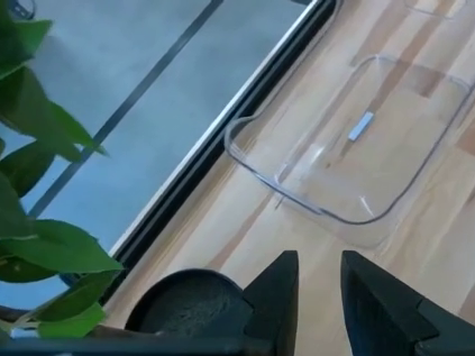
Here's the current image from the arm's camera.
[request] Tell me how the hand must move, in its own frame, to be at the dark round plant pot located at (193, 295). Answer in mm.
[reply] left: 92, down: 121 and forward: 165
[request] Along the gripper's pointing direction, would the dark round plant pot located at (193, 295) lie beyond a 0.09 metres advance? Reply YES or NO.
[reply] YES
